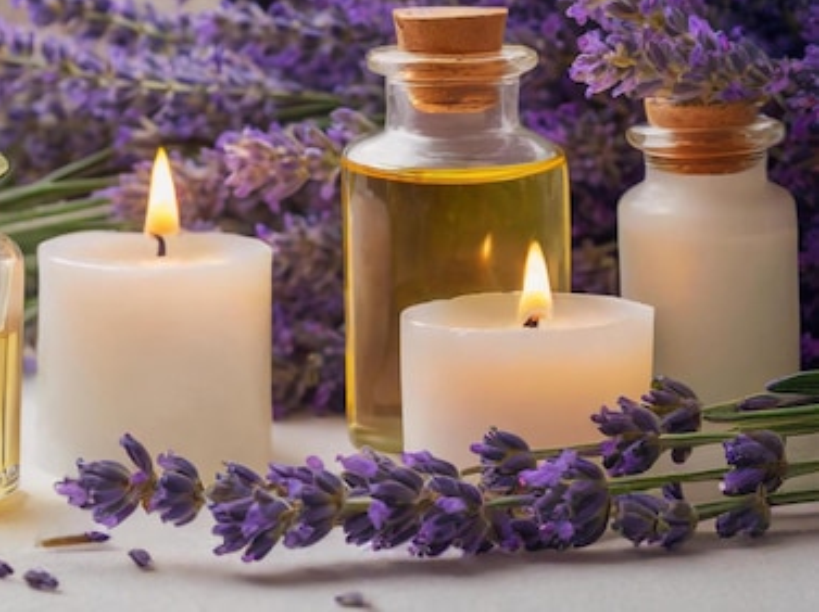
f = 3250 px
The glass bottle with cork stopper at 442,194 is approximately 51 millimetres in width.
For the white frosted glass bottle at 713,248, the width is 38 millimetres.
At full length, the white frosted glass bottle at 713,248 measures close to 64 millimetres.
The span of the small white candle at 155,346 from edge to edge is 51 millimetres.
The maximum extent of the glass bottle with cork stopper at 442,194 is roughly 99 millimetres.
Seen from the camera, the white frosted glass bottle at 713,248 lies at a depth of 703 millimetres.
